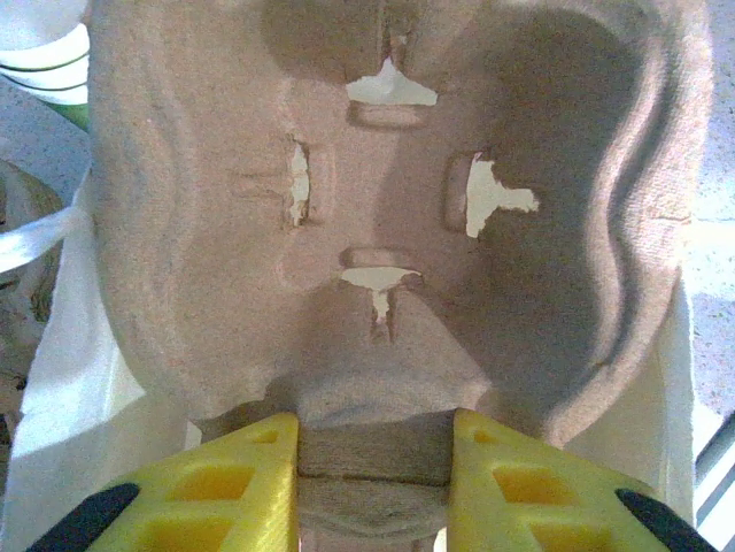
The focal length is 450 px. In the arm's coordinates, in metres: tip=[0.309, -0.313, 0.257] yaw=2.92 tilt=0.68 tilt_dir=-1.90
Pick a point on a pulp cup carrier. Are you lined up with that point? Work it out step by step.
Pulp cup carrier: at (391, 173)
Going straight down, the gripper lands at: (373, 439)
Offset right in the picture ~ 0.006 m
Offset up in the picture ~ 0.066 m
Picture right, in the arm's axes = (cos(yaw), sin(yaw)) = (cos(2.92), sin(2.92)) = (-0.976, 0.220)
Picture up, in the arm's axes = (-sin(yaw), cos(yaw)) = (-0.220, -0.976)
Move = offset right * picture right + offset up * picture up = 0.006 * (-0.976, 0.220) + 0.066 * (-0.220, -0.976) = (-0.020, -0.063) m
Target = tip + move = (0.309, -0.313) + (-0.020, -0.063) = (0.289, -0.376) m
Length of the move = sqrt((-0.020)**2 + (-0.063)**2) = 0.066 m
Lined up (within 0.02 m)? 0.066 >= 0.02, so no
